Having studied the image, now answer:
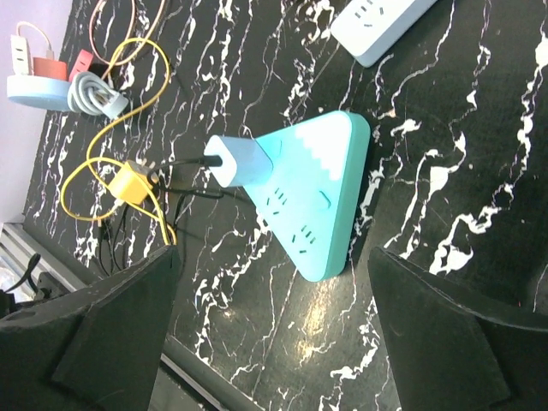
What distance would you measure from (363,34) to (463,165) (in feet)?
0.425

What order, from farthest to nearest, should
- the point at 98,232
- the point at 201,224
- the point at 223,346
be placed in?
1. the point at 98,232
2. the point at 201,224
3. the point at 223,346

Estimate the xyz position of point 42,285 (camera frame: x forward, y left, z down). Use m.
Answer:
(0.554, 0.392, 0.128)

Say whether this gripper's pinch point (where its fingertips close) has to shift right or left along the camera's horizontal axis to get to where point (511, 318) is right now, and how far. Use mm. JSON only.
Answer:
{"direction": "right", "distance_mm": 50}

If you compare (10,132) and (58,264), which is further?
(10,132)

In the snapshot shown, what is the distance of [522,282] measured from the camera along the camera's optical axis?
222 millimetres

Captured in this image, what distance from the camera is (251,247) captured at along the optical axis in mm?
343

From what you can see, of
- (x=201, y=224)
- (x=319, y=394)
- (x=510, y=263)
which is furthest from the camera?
(x=201, y=224)

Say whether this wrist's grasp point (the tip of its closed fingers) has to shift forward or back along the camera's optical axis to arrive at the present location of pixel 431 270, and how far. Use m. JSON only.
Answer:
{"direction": "forward", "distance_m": 0.103}

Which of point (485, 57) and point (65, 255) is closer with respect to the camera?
point (485, 57)

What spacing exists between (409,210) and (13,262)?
72.6 centimetres

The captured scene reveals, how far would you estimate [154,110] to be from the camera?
1.466 feet

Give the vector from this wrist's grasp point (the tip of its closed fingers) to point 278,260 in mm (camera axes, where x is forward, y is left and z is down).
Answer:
(176, -3, 30)

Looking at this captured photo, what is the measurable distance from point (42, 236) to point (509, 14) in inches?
27.98

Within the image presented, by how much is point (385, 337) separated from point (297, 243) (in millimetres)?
156

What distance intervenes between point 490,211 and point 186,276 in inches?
12.21

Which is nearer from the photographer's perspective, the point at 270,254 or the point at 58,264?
the point at 270,254

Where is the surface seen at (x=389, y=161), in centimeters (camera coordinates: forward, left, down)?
(27.6, -9.2, -3.9)

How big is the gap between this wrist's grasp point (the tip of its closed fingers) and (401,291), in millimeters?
59

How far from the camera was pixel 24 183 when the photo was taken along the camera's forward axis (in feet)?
2.212

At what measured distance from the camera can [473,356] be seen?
0.068 metres

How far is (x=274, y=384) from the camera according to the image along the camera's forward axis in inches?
12.47

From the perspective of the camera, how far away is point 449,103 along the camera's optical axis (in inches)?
10.01

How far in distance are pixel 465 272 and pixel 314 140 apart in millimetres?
147

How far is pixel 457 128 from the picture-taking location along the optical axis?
250 millimetres

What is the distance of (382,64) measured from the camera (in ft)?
0.934

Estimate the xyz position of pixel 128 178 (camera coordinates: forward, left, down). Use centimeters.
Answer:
(39.7, 17.7, -3.6)
